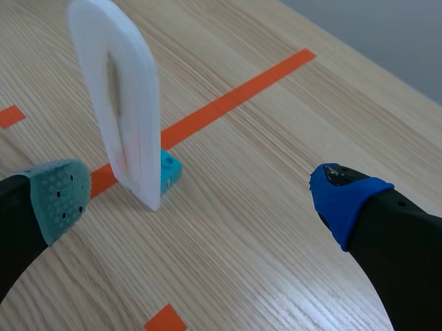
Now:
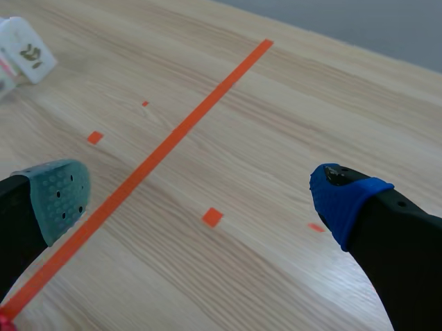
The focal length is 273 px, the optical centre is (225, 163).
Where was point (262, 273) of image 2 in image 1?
out of view
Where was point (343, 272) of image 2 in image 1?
out of view
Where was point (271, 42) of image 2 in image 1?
[313, 55]
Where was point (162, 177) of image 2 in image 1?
[98, 219]
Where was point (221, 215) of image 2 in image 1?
[184, 324]
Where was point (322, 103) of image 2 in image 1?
[372, 161]
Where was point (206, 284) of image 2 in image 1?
out of view
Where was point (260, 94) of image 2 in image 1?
[288, 121]
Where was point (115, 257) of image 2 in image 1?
out of view
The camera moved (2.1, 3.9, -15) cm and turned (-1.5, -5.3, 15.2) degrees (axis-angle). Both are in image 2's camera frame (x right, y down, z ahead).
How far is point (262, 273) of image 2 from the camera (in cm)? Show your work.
Match in image 1: out of view, so can't triangulate
Depth ≈ 29.3 cm
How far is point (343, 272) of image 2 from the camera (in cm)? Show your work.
Match in image 1: out of view, so can't triangulate
Depth ≈ 28.8 cm
